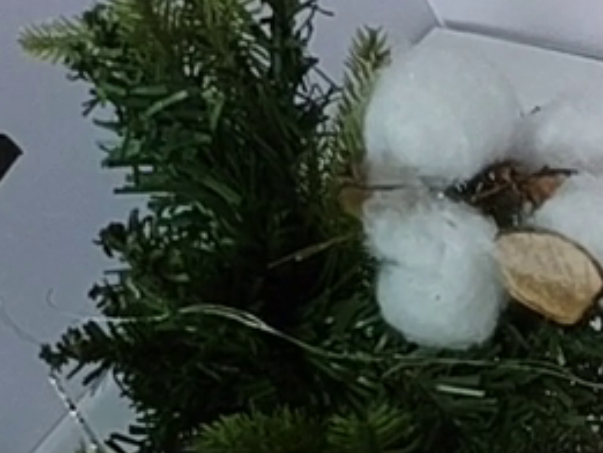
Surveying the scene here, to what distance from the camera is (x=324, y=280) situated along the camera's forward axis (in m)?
0.204

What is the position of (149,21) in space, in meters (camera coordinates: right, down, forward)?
(-0.040, -0.055, 0.204)

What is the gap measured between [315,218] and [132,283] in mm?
51

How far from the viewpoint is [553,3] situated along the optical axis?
28.79 inches

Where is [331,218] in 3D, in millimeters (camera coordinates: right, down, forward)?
(8, -2, 207)

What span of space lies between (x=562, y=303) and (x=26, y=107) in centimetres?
62.7

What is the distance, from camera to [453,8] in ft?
2.853

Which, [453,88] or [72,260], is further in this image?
[72,260]

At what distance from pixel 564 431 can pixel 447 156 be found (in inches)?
2.87

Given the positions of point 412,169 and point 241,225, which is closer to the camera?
point 412,169

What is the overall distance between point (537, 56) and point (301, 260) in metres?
0.627

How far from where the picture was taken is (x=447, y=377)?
189 millimetres

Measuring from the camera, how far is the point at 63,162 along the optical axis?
2.376 ft

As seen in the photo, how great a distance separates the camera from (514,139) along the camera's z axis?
170 mm

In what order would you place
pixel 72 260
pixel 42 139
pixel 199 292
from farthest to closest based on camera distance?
pixel 72 260 → pixel 42 139 → pixel 199 292

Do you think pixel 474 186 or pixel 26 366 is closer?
pixel 474 186

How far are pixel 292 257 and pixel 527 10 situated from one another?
66.5 centimetres

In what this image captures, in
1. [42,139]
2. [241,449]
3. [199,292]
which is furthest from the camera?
[42,139]

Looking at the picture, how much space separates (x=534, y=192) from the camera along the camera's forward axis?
0.171 m

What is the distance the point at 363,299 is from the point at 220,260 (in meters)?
0.038

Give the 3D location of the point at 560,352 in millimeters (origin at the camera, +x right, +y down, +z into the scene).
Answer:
(58, 27, 169)

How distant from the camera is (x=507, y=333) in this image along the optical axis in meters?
0.176

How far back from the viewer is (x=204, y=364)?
0.194m
